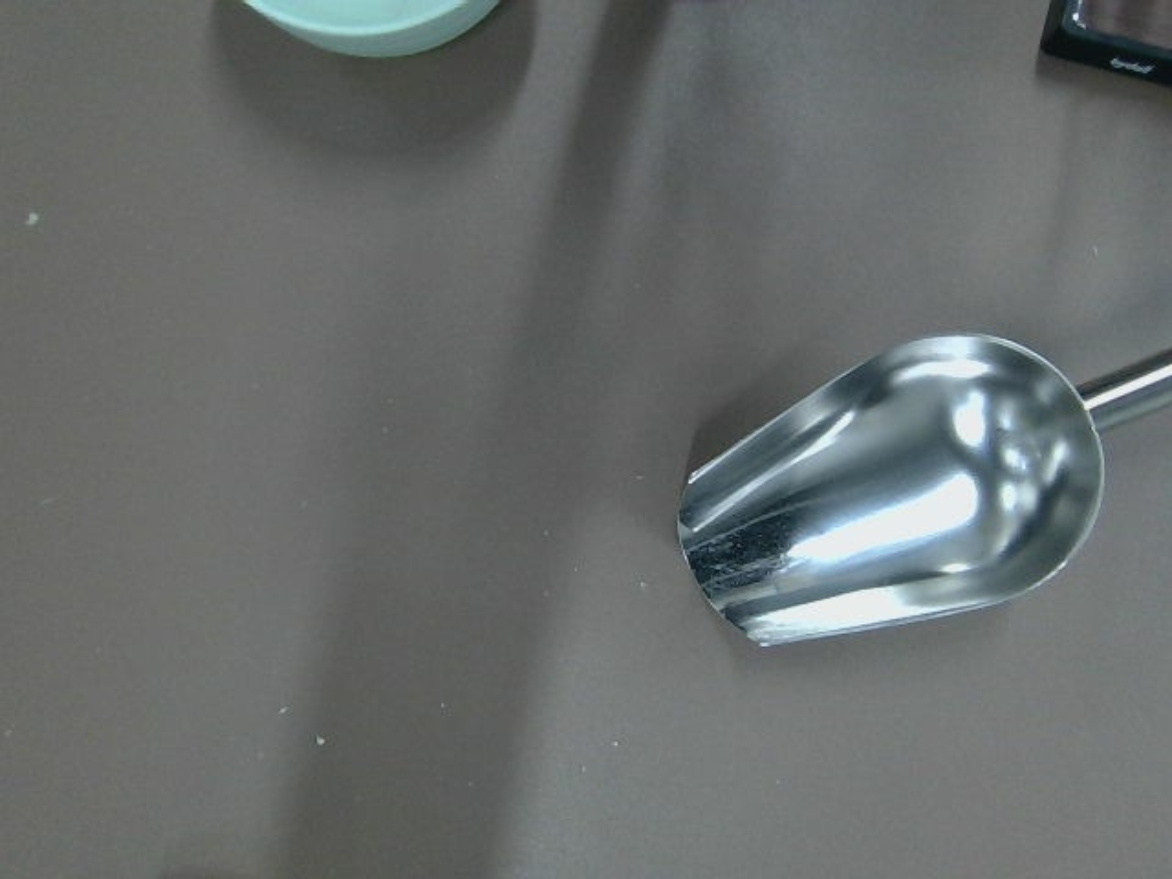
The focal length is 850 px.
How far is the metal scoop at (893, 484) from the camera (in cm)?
29.8
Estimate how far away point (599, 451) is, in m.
0.343
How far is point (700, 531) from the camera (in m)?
0.334
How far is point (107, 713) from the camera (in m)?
0.346
